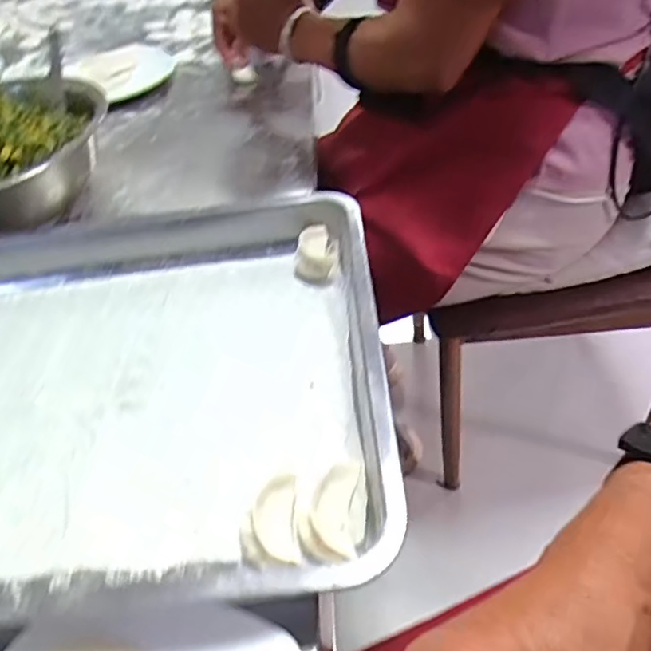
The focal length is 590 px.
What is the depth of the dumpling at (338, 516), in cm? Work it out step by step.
Edges: (349, 460), (349, 560)
True size ≈ 5.8 cm
Apparent size = 560 - 460 = 100 px
Depth = focal length · true size / apparent size = 590 · 5.8 / 100 = 34.2 cm
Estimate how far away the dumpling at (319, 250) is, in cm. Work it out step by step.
Edges: (316, 224), (316, 284)
True size ≈ 5.2 cm
Apparent size = 284 - 224 = 60 px
Depth = focal length · true size / apparent size = 590 · 5.2 / 60 = 51.1 cm
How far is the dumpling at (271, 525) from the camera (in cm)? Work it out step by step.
Edges: (282, 474), (289, 565)
True size ≈ 5.3 cm
Apparent size = √((289 - 282)² + (565 - 474)²) = 91 px
Depth = focal length · true size / apparent size = 590 · 5.3 / 91 = 34.4 cm
